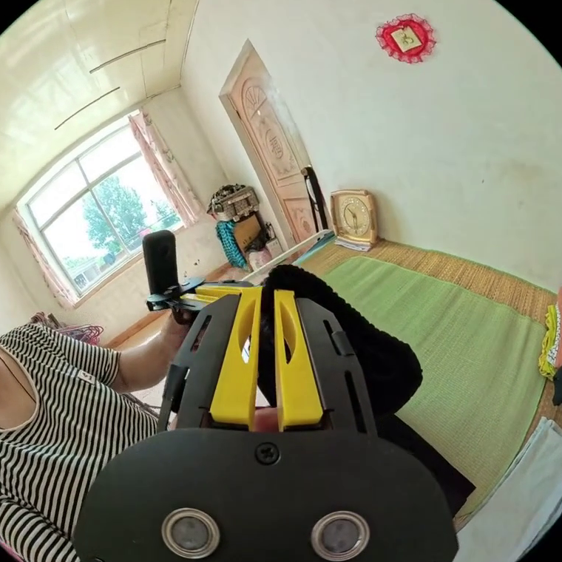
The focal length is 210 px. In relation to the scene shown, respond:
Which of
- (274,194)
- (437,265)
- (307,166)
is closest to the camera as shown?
(437,265)

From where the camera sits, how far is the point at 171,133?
7.850ft

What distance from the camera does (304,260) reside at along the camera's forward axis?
140.6 centimetres

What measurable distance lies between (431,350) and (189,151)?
3528 mm

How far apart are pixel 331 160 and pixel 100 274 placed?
3751mm

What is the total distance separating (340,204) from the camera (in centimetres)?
124.1

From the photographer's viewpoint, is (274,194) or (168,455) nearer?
(168,455)

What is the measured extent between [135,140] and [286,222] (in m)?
2.777

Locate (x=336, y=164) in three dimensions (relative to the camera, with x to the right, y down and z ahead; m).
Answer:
(0.351, -0.730, 1.169)

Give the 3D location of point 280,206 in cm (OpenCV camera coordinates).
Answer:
(0.2, -85.8, 231.0)

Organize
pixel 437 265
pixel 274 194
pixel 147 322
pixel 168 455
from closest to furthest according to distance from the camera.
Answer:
1. pixel 168 455
2. pixel 437 265
3. pixel 274 194
4. pixel 147 322

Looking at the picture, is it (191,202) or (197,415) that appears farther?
(191,202)

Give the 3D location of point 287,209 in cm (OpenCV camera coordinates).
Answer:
(7.5, -78.8, 221.8)

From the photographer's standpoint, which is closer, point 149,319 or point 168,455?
point 168,455

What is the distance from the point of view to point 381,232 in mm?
1182

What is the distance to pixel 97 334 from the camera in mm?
2712

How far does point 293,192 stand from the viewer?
1.876 meters

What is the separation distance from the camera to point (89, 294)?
256.5cm

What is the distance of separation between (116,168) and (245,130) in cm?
225.5

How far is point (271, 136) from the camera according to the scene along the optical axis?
1.581 meters

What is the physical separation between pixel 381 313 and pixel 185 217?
3.090m

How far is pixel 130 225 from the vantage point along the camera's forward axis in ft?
8.990

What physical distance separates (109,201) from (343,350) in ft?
12.695
